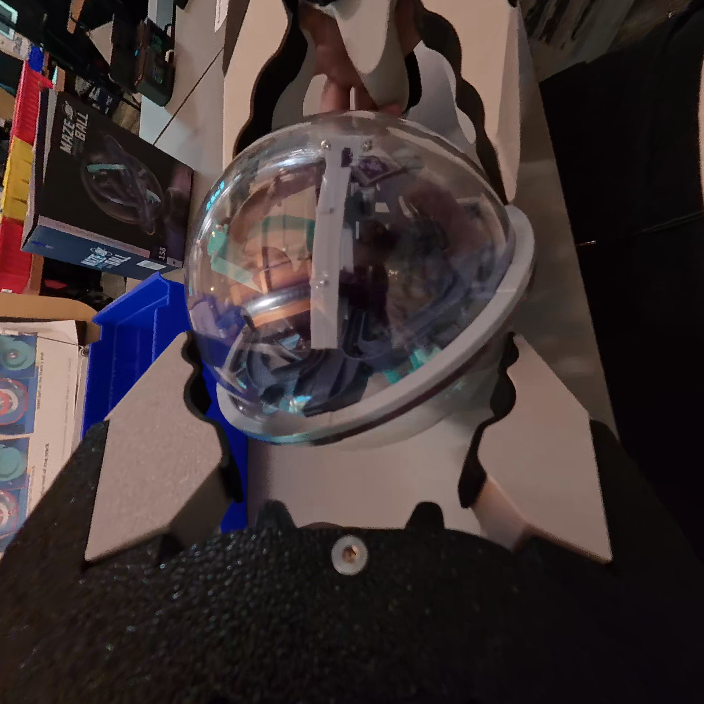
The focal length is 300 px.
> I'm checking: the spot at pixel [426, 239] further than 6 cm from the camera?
yes
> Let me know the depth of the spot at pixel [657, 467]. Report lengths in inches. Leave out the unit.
7.5
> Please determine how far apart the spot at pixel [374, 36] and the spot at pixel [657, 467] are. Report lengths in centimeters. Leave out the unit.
30.0
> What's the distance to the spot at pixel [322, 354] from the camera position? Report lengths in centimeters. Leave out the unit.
9.9
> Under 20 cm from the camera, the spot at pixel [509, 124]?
yes
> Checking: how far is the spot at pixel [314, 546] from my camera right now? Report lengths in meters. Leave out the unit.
0.051
